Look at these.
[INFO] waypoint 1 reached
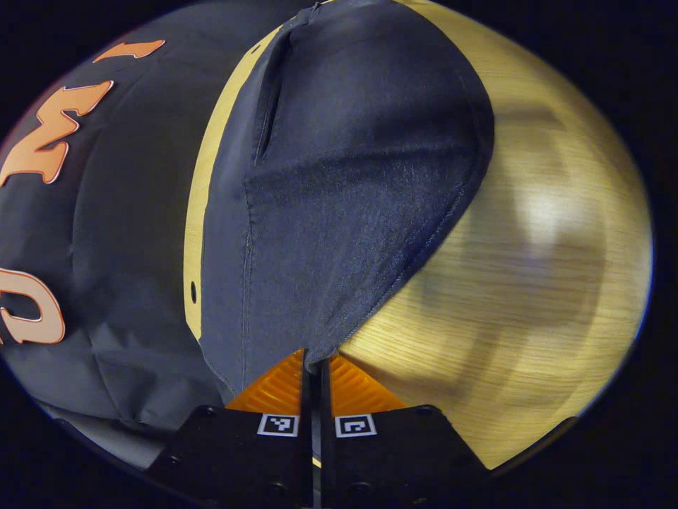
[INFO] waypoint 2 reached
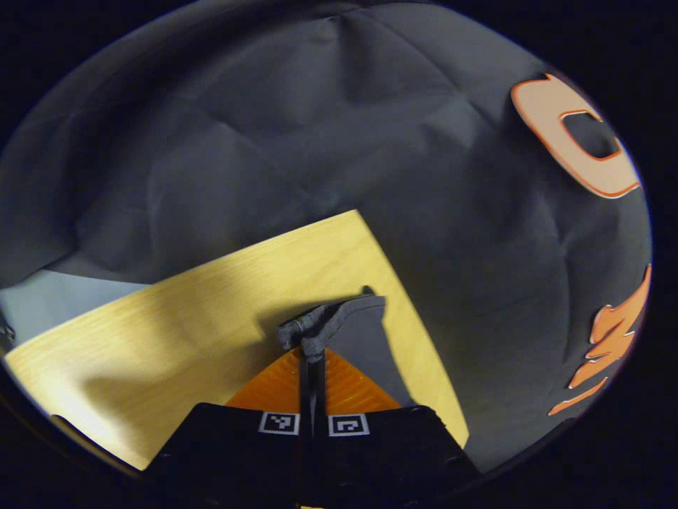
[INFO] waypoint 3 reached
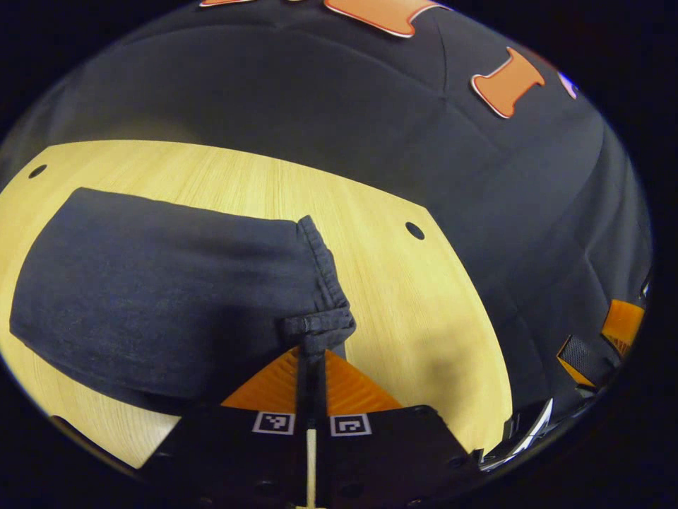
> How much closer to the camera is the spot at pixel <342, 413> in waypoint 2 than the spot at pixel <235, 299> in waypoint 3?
10.4cm
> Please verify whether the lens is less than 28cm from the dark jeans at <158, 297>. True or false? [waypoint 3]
true
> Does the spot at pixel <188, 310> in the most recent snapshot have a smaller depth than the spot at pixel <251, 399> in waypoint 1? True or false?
false
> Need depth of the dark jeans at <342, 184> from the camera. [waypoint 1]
15.4cm
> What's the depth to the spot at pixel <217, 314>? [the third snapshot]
15.4cm
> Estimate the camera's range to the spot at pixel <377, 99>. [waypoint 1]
12.7cm
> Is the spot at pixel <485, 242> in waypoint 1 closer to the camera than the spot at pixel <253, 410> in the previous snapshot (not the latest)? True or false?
false
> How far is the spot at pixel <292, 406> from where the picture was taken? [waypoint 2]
7.0cm
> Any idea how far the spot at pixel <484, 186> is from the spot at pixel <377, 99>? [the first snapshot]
10.5cm
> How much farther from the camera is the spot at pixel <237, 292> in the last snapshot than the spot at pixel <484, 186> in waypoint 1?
8.4cm
